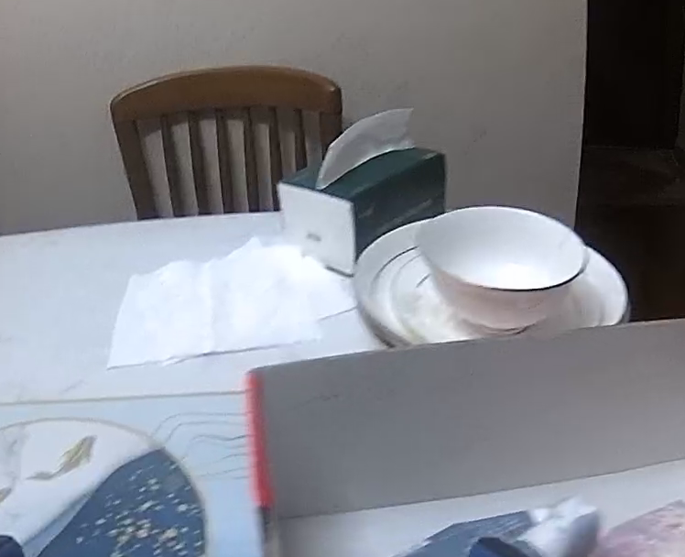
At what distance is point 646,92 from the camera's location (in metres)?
2.887

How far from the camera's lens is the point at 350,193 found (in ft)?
1.895

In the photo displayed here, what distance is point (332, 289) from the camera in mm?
587

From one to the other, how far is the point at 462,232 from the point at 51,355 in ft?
1.121

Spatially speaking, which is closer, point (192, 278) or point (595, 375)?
point (595, 375)

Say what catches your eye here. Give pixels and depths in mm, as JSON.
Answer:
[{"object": "red-edged box", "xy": [539, 418], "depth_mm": 358}]

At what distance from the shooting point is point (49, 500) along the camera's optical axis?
388 mm

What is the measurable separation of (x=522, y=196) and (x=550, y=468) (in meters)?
1.132

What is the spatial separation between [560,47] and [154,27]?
793mm

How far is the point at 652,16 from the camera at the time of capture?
2711 mm

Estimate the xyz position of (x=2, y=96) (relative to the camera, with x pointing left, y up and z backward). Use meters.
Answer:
(0.689, 0.404, -1.269)

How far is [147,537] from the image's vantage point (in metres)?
0.364

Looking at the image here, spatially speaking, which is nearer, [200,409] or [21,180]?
[200,409]

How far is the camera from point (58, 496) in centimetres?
39.2

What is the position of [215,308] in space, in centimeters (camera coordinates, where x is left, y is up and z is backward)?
(10.6, -2.4, -56.9)

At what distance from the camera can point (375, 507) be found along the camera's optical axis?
0.374m

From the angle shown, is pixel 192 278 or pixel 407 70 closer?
pixel 192 278

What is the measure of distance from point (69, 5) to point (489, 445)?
1.205 meters
